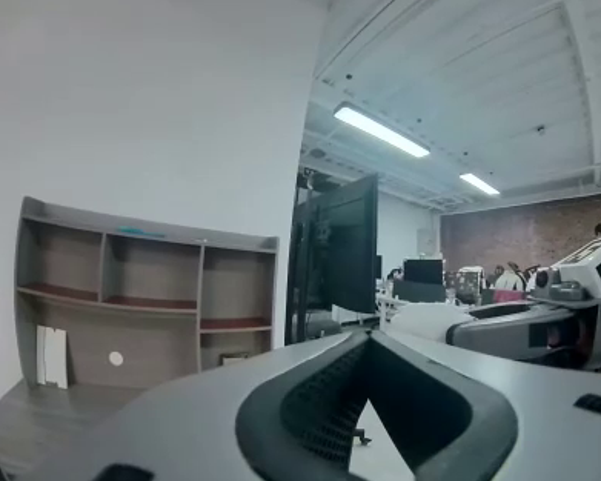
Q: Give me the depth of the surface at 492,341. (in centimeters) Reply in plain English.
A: Its depth is about 13.0 centimetres.
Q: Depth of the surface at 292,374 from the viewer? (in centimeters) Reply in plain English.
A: 7.5 centimetres, roughly.
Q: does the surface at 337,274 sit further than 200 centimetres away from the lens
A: Nope
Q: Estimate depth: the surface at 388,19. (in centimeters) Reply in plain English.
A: About 113.5 centimetres.
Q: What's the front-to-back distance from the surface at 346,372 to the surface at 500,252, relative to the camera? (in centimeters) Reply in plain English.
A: About 336.6 centimetres.
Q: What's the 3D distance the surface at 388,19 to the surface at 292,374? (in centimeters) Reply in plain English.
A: 201.8 centimetres or so.
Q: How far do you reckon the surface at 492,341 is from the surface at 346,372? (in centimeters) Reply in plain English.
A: 12.8 centimetres or so.
